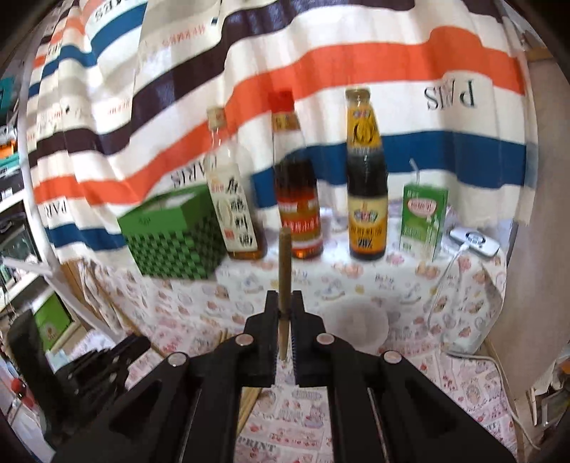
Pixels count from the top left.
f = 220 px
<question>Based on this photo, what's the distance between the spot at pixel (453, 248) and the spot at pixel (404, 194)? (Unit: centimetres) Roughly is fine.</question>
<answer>13</answer>
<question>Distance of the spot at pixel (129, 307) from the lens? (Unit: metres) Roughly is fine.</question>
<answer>0.50</answer>
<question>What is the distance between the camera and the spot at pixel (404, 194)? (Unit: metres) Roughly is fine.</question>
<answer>0.28</answer>
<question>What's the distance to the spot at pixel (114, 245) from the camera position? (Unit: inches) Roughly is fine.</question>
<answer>17</answer>
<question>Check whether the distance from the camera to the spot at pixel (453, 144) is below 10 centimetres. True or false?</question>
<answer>false</answer>
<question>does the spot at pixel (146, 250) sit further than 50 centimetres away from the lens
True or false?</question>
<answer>false</answer>
